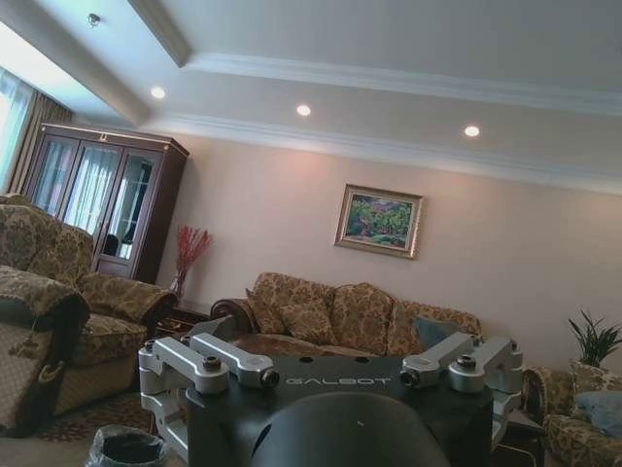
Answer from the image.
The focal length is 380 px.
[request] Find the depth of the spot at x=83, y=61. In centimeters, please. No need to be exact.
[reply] 337 cm
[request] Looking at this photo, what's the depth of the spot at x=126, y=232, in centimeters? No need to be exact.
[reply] 373 cm
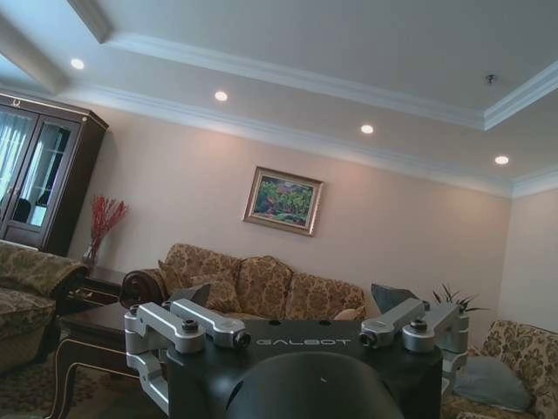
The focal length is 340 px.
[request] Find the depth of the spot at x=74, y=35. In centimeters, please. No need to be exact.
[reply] 294 cm
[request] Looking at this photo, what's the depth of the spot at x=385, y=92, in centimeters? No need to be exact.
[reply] 293 cm
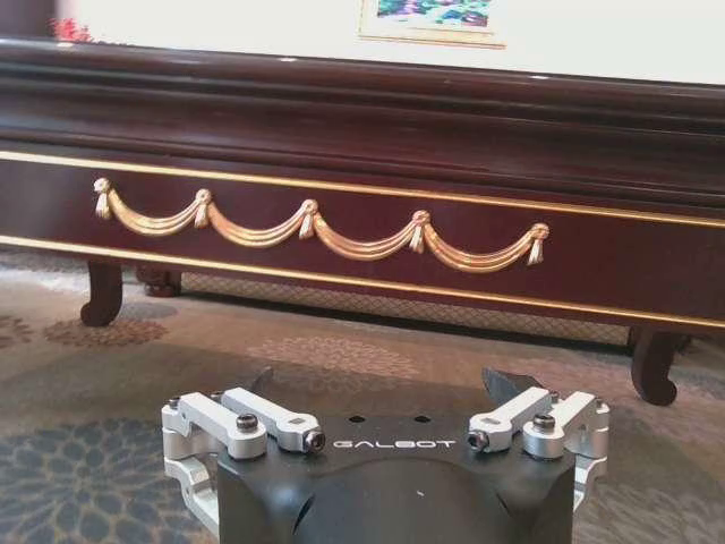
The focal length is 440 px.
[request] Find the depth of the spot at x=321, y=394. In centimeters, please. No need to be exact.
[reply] 93 cm
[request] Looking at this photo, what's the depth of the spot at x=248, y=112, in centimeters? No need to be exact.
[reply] 41 cm
